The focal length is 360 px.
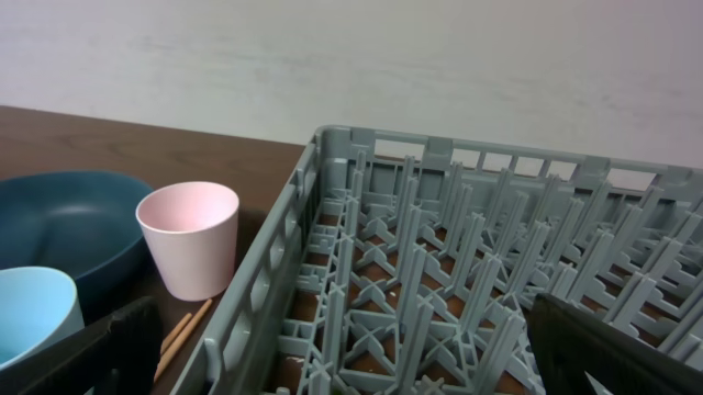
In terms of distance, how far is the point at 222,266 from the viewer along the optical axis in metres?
0.295

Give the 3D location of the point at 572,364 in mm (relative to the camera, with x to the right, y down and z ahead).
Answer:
(47, 35, 74)

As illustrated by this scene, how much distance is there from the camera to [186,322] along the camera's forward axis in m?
0.289

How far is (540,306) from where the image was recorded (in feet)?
0.285

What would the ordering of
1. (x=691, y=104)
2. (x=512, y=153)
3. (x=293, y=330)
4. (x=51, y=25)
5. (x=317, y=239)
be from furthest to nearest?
1. (x=51, y=25)
2. (x=691, y=104)
3. (x=512, y=153)
4. (x=317, y=239)
5. (x=293, y=330)

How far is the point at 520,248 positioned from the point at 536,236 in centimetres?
8.4

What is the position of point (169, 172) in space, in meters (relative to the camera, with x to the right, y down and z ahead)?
(-0.256, -0.033, 0.509)

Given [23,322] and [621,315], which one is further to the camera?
[621,315]

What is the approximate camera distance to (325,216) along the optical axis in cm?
43.6

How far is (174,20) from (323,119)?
282mm

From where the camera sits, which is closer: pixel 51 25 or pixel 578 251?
pixel 578 251

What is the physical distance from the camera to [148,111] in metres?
0.644

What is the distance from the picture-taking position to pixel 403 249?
1.179 feet

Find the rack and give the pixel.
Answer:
[461, 241]

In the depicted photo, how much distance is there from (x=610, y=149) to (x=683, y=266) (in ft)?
0.741

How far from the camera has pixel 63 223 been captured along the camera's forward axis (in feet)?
1.228

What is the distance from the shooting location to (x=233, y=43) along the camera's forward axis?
0.567 meters

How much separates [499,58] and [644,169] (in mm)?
240
